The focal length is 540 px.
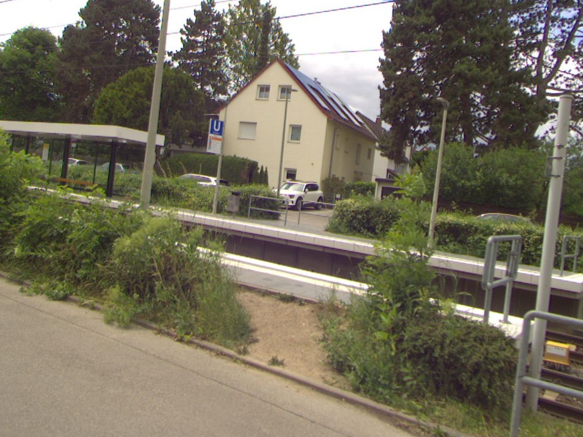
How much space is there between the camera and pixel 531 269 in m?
13.4

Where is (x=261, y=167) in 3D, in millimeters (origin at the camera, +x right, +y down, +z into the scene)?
(-2230, -3525, 38667)

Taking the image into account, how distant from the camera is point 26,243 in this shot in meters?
6.73

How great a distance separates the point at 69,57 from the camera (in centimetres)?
4629

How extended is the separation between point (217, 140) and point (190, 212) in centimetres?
277

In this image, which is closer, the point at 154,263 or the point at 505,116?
the point at 154,263

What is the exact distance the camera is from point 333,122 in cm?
3782

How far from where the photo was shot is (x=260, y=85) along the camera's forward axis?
127 feet

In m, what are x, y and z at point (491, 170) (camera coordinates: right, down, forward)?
(9.07, -2.14, 25.34)

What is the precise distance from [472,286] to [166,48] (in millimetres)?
9370

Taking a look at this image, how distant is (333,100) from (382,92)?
8404 millimetres

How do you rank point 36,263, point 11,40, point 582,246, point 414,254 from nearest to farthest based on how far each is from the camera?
point 414,254
point 36,263
point 582,246
point 11,40

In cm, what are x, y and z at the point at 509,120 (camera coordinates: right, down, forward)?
(1256, -551, 3210)

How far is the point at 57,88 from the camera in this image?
45770 millimetres

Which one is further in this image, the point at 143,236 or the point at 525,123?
the point at 525,123

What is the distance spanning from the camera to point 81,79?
42.9 m

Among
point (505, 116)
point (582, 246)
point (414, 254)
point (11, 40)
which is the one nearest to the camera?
point (414, 254)

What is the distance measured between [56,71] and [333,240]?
3817cm

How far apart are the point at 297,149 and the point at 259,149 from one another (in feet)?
9.49

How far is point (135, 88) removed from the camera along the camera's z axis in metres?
36.4

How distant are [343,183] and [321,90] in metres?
9.49

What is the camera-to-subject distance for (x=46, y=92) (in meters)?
48.1

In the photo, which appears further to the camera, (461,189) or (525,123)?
(525,123)
